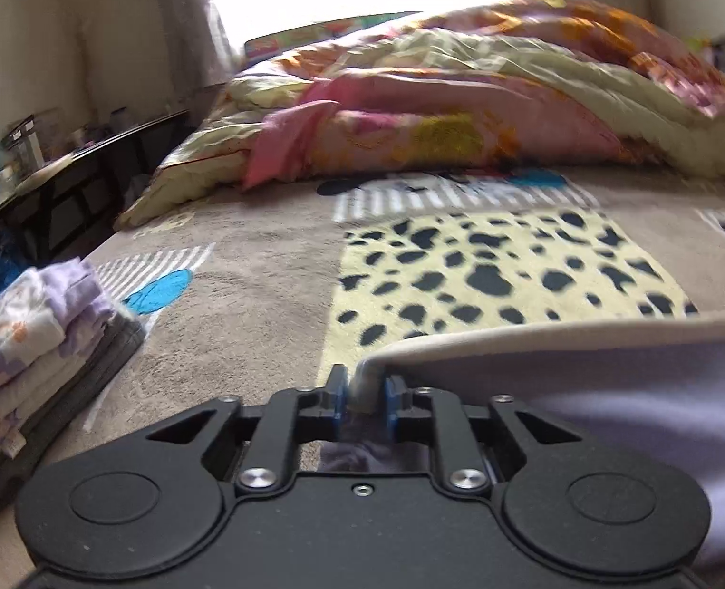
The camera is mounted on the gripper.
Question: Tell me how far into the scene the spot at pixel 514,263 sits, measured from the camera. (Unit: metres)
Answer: 0.274 m

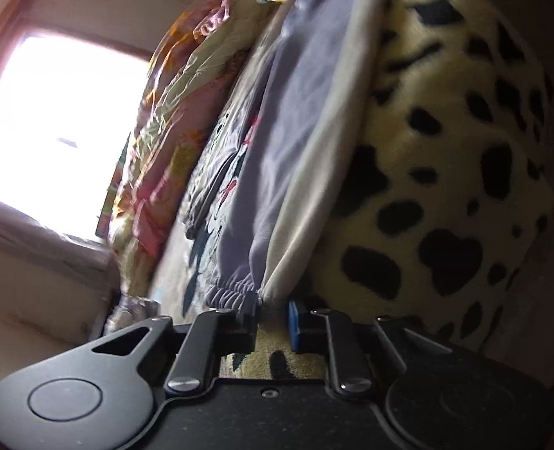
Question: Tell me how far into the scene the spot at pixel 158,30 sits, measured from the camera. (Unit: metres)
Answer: 1.525 m

